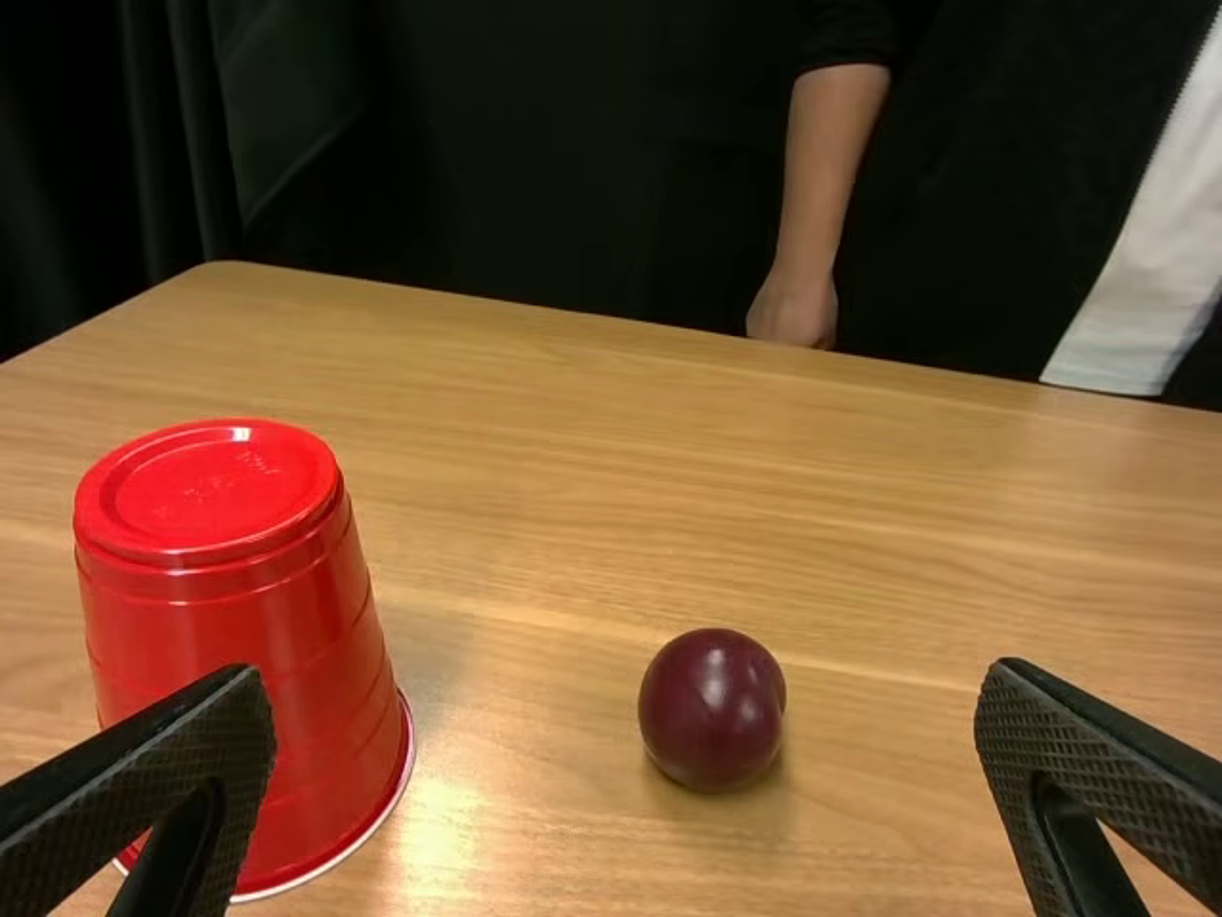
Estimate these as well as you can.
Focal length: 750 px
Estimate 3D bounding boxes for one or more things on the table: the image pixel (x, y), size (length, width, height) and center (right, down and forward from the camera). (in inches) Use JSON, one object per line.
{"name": "dark purple ball", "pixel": [711, 705], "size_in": [1.8, 1.4, 1.9], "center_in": [1.3, 3.5, 9.9]}

